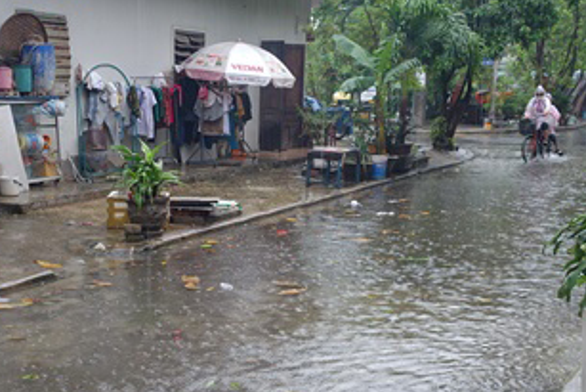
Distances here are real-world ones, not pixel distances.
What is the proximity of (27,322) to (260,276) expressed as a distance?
8.93 ft

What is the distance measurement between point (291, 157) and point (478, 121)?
894 inches

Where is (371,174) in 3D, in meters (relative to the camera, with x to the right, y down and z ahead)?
(1.55, -0.40, 18.32)

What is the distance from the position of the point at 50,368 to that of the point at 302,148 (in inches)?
705

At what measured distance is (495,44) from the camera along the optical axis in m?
23.5

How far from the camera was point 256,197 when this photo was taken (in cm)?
1488

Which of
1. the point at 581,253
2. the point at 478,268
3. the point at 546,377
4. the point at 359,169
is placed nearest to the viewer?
the point at 581,253

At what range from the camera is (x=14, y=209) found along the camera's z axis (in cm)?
1225

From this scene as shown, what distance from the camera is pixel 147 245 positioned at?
10190mm

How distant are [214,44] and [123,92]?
9.58ft

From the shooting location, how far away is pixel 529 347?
21.9 feet

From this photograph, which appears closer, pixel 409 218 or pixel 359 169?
pixel 409 218

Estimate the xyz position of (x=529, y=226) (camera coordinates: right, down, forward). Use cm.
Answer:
(324, 44, 1271)

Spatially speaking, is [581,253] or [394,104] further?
[394,104]

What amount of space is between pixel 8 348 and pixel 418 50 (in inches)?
610

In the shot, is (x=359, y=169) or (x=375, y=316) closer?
(x=375, y=316)

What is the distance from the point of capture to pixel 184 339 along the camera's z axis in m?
6.58

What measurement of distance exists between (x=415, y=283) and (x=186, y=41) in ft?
38.8

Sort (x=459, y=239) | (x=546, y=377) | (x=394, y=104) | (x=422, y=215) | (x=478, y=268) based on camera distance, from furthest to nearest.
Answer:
(x=394, y=104), (x=422, y=215), (x=459, y=239), (x=478, y=268), (x=546, y=377)

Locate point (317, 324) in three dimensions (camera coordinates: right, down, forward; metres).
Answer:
(0.20, 1.03, 7.15)

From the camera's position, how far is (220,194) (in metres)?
15.3

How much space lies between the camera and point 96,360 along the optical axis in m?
5.99

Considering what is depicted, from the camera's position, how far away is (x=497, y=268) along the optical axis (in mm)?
9669
